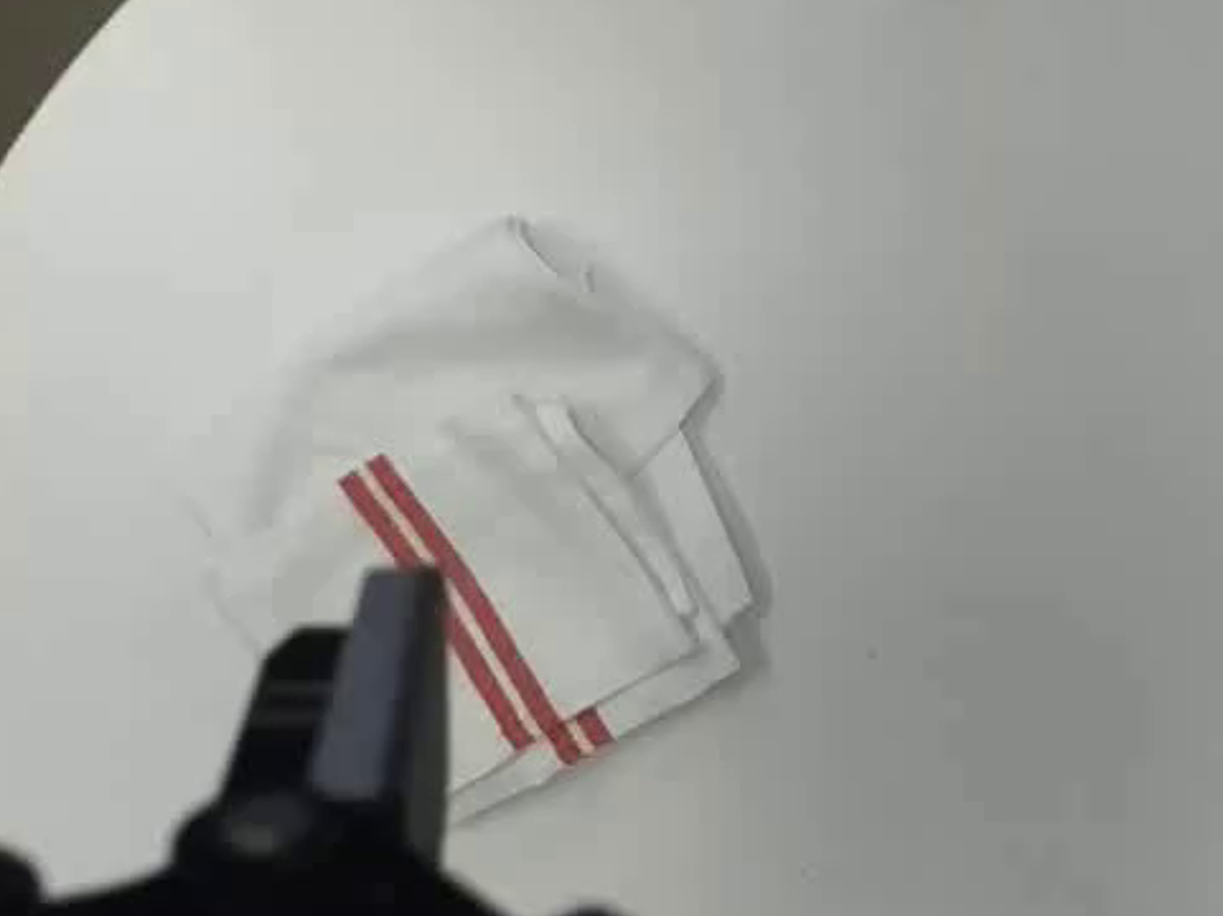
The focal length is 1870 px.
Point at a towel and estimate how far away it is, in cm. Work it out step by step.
Position in the image: (547, 535)
Endpoints: (321, 353), (704, 692)
Size in pixels = √((704 − 321)² + (692 − 353)²) = 511 px
Actual size ≈ 22.0 cm
Distance = focal length × actual size / size in pixels = 1870 × 22.0 / 511 = 80.5 cm
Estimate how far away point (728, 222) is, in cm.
76.2
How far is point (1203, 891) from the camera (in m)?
0.785
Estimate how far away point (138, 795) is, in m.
0.880
